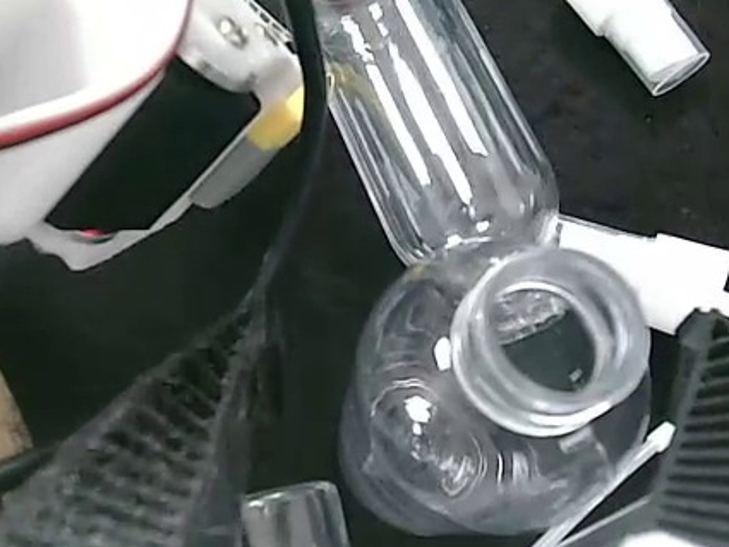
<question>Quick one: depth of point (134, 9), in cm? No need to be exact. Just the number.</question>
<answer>10</answer>
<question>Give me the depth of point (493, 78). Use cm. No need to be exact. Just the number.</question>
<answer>19</answer>
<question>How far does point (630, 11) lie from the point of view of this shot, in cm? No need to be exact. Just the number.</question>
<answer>22</answer>
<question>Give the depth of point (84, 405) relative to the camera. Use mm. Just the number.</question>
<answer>196</answer>
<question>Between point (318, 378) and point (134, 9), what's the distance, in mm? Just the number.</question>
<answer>120</answer>
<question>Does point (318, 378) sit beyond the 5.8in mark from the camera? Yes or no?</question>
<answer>yes</answer>
